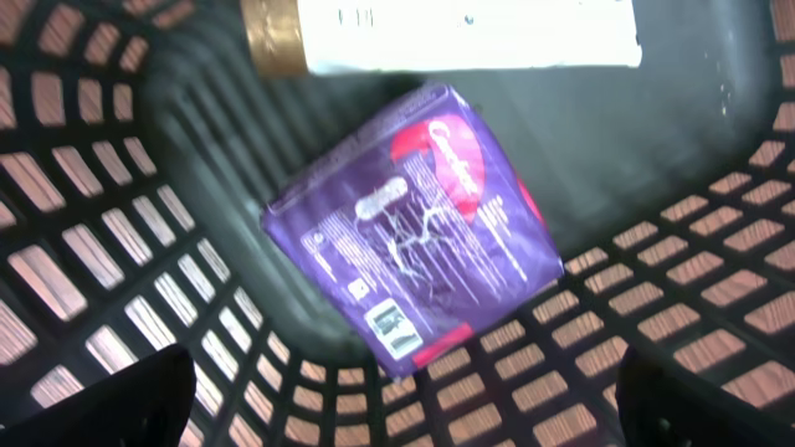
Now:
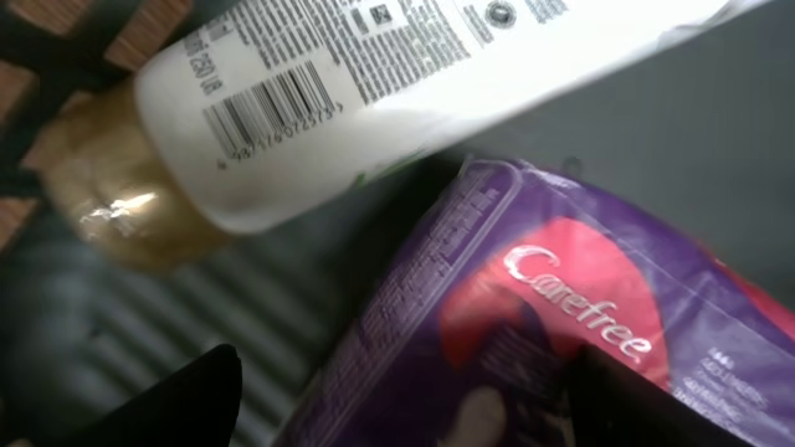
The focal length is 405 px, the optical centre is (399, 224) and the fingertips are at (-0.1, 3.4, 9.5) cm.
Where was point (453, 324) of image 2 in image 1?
[400, 141]
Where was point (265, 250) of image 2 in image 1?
[302, 89]
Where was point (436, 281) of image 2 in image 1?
[397, 123]
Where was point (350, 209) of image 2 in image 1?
[358, 85]
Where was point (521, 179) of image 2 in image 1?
[447, 94]
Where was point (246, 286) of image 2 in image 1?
[285, 104]
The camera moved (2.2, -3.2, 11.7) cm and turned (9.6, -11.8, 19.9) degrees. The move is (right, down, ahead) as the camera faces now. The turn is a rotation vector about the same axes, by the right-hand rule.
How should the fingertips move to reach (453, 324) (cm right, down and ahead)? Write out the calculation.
In image 1: (400, 141)
Lens distortion: small
With the camera's turn undone = (400, 141) rotated by (-9.6, 11.8, -19.9) degrees = (465, 198)
Parallax in y = 198 - 324 = -126 px
Pixels from centre = 198 - 224 = -26 px
Depth = (focal length * move down - pixels from centre * move ahead) / parallax = (405 * (-3.2) - (-26) * 11.7) / (-126) = (-1296 - (-304.2)) / (-126) = -991.8 / (-126) = 7.9 cm
Right of the camera = (x - centre x) * depth / focal length = (453 - 399) * 7.9 / 405 = 1.1 cm
Down from the camera = (y - centre y) * depth / focal length = (324 - 224) * 7.9 / 405 = 2.0 cm
From the fingertips = (right, down, depth) - fingertips = (1.1, 2.0, 7.9) - (-0.1, 3.4, 9.5) = (1.2, -1.4, -1.6) cm
Would the fingertips close on that exact spot? no
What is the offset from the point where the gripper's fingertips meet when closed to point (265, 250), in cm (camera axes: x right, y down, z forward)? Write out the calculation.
In image 1: (302, 89)
Lens distortion: small
With the camera's turn undone = (302, 89) rotated by (-9.6, 11.8, -19.9) degrees = (362, 187)
Parallax in x = 362 - 265 = 97 px
Pixels from centre = 362 - 399 = -37 px
Depth = (focal length * move right - pixels from centre * move ahead) / parallax = (405 * 2.2 - (-37) * 11.7) / 97 = (891 - (-432.9)) / 97 = 1323.9 / 97 = 13.6 cm
Right of the camera = (x - centre x) * depth / focal length = (265 - 399) * 13.6 / 405 = -4.5 cm
Down from the camera = (y - centre y) * depth / focal length = (250 - 224) * 13.6 / 405 = 0.9 cm
From the fingertips = (right, down, depth) - fingertips = (-4.5, 0.9, 13.6) - (-0.1, 3.4, 9.5) = (-4.4, -2.5, 4.1) cm
Would the fingertips close on that exact spot? no
